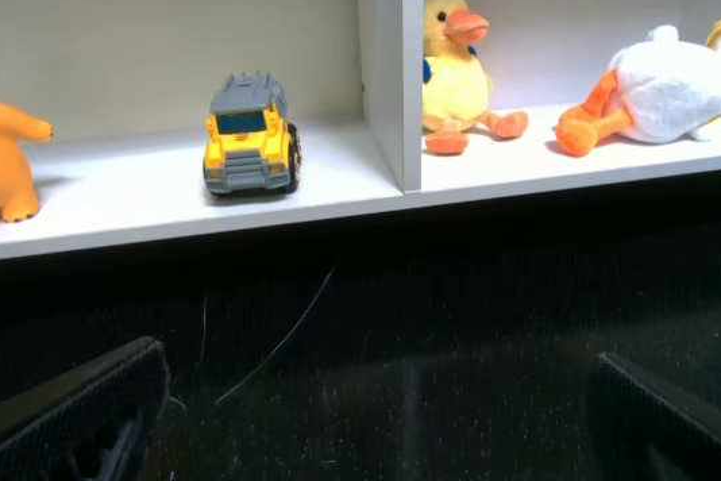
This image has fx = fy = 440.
<question>If the yellow truck tows the plush duck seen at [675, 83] behind it, which way is the pair heading in the image, right or left?</question>
<answer>left</answer>
<question>Suppose the frame were flipped horizontally; would the plush duck then be leftward of the yellow truck?</question>
<answer>yes</answer>
<question>A scan reads the image's pixels row by row starting from the top. Which does it reach first, the plush duck or the yellow truck?</question>
<answer>the plush duck</answer>
